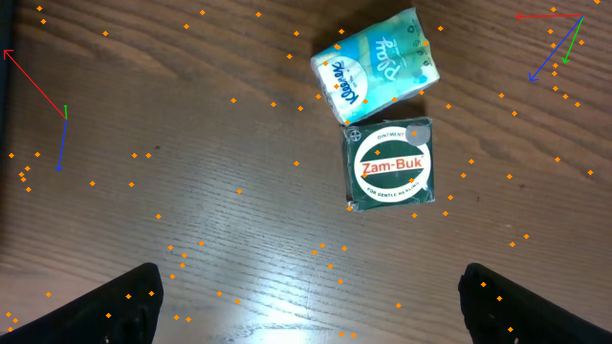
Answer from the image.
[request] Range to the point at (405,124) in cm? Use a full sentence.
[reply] The point at (405,124) sits 21.8 cm from the camera.
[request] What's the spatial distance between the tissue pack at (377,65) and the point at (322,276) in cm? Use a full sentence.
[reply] Taking depth into account, the tissue pack at (377,65) and the point at (322,276) are 17.3 cm apart.
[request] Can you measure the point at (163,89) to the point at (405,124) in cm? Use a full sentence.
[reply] The segment joining the point at (163,89) and the point at (405,124) has a length of 17.9 cm.
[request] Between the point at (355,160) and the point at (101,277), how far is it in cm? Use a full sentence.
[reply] The point at (101,277) and the point at (355,160) are 22.9 cm apart.
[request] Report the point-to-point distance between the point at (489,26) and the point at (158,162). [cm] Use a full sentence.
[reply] The straight-line distance between the point at (489,26) and the point at (158,162) is 27.2 cm.
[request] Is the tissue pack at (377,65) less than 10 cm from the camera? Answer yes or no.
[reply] No.
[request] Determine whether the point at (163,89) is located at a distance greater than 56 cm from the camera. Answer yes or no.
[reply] No.
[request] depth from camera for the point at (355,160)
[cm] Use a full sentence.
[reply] The point at (355,160) is at a depth of 22.2 cm.
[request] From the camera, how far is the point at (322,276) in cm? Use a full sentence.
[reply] The image puts the point at (322,276) at a depth of 26.4 cm.
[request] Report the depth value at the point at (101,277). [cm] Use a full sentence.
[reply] The point at (101,277) has a depth from the camera of 25.6 cm.
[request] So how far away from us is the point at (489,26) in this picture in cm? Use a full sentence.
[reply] In camera coordinates, the point at (489,26) has a depth of 23.0 cm.
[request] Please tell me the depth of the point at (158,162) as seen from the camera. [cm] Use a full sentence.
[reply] The camera is separated from the point at (158,162) by 24.0 cm.
